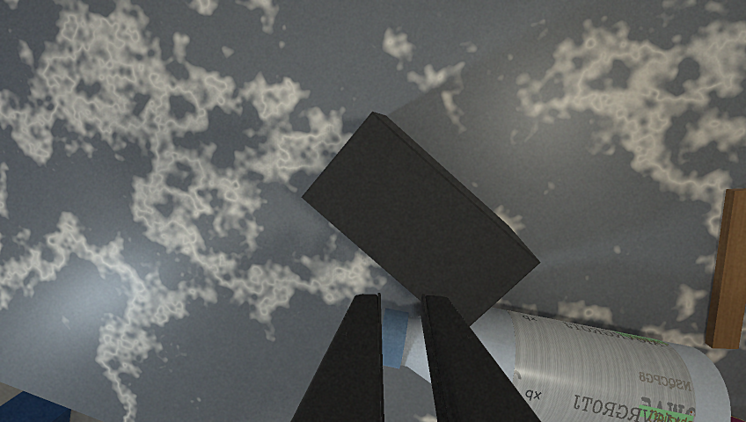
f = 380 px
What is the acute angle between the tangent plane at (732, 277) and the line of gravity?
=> 90°
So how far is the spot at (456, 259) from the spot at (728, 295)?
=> 0.163 m
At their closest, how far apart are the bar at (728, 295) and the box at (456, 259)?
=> 0.108 m
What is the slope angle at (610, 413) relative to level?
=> 2°
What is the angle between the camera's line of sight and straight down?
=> 15°
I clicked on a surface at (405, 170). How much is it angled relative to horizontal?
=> 0°
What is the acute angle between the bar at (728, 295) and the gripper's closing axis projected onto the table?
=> 85°
